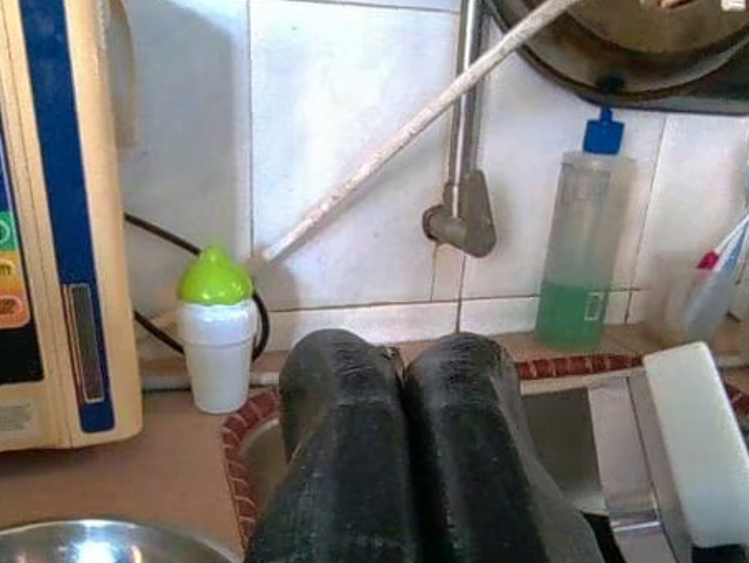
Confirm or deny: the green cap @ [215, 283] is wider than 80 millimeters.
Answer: no
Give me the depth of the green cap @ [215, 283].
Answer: ~17 inches
